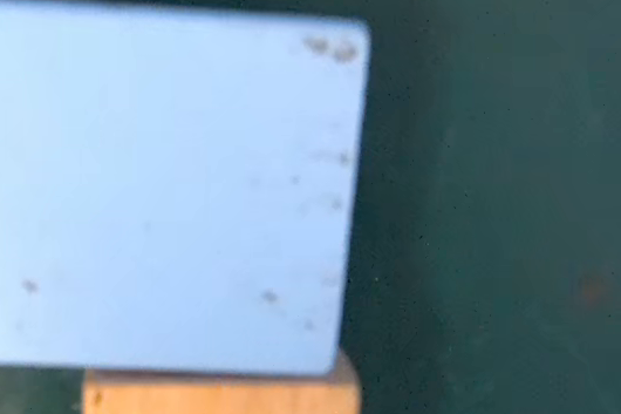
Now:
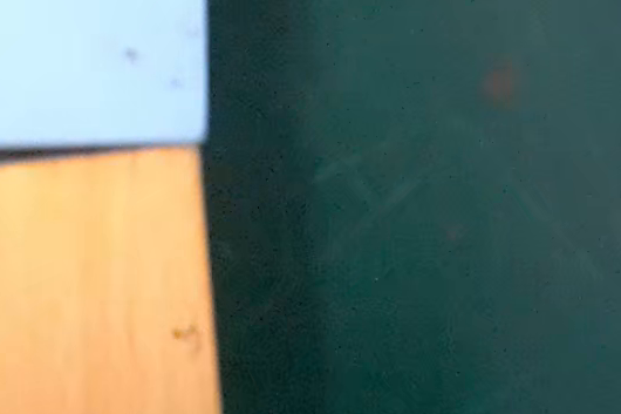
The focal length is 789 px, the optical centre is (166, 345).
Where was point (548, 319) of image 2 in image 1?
out of view
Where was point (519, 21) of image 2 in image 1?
[612, 240]
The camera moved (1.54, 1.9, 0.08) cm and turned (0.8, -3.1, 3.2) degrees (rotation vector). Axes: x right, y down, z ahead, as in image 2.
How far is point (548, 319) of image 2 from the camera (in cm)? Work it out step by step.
In image 1: out of view, so can't triangulate
Depth by eye ≈ 8.8 cm
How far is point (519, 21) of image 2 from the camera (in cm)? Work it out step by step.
In image 1: (612, 240)
Lens distortion: small, but non-square pixels can throw off triangulation
Depth by eye ≈ 8.1 cm
